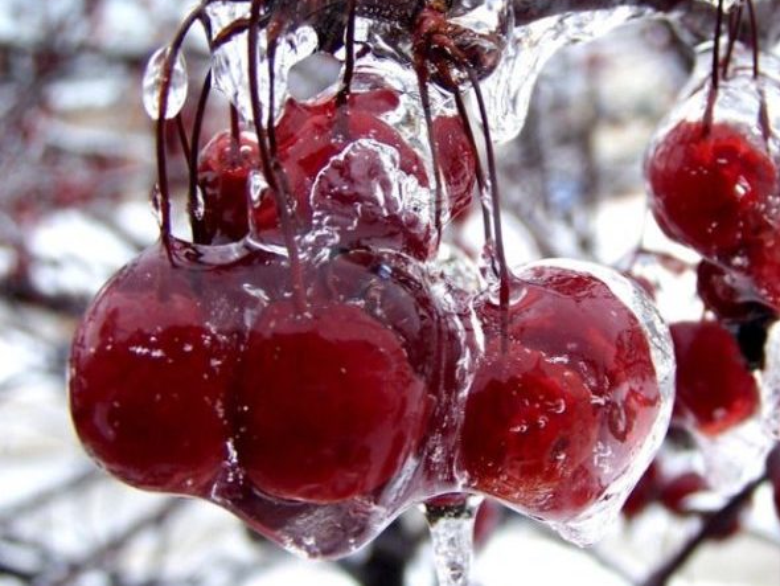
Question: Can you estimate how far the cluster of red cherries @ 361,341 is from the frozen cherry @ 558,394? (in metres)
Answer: around 0.013 m

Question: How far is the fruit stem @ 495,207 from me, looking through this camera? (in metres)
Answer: around 0.100 m

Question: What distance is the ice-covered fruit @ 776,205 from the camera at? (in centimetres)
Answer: around 11.1 cm

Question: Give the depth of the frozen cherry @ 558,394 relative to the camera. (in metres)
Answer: around 0.096 m

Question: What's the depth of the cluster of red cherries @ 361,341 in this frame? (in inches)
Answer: around 3.6 in

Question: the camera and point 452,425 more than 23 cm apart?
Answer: nope

